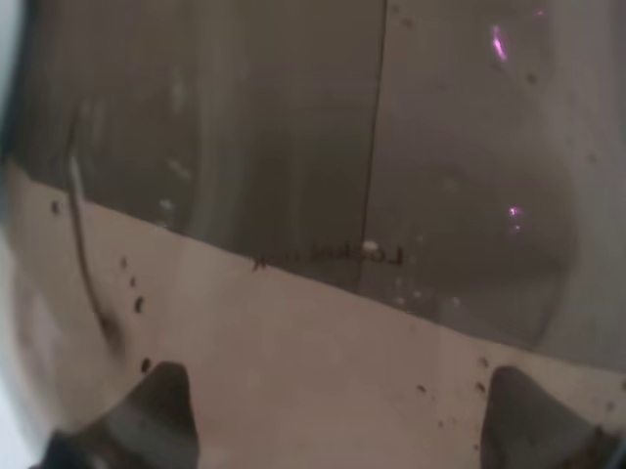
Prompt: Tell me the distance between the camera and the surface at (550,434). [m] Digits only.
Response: 0.090

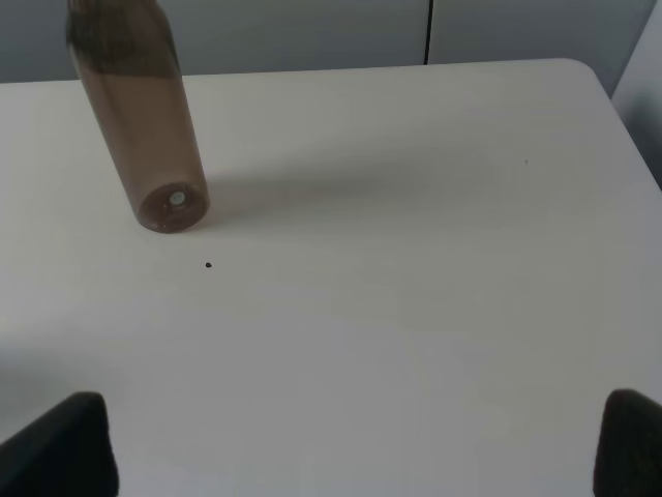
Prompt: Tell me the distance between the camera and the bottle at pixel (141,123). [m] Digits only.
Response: 0.435

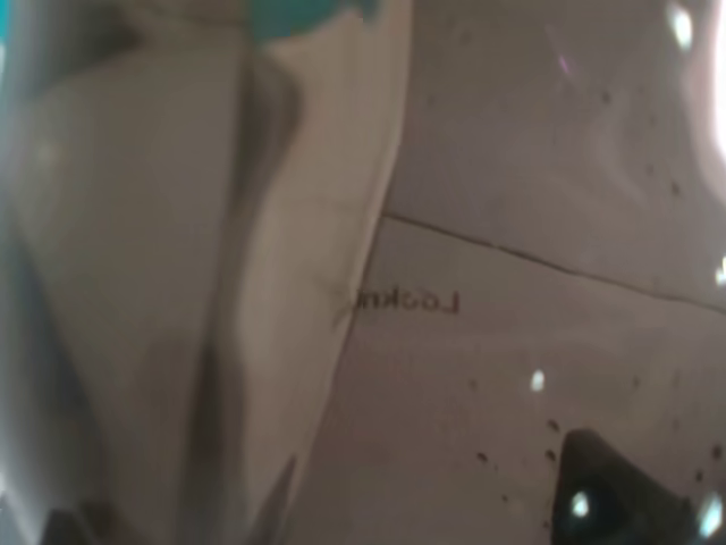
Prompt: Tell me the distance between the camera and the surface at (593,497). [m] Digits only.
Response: 0.099

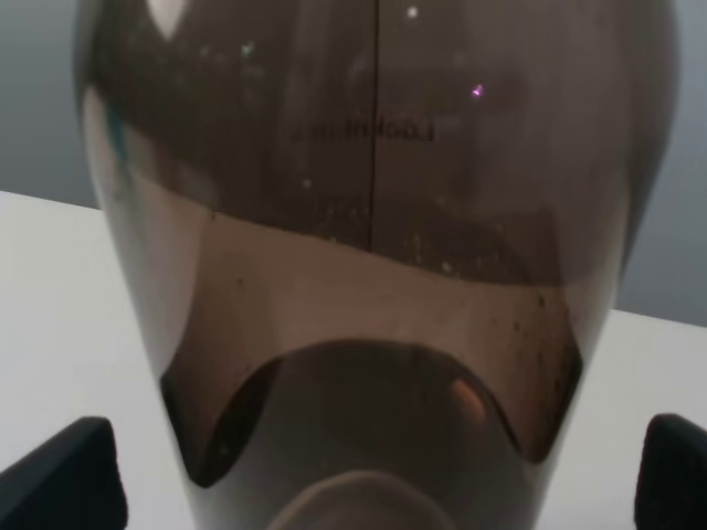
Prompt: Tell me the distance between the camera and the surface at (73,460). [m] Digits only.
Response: 0.102

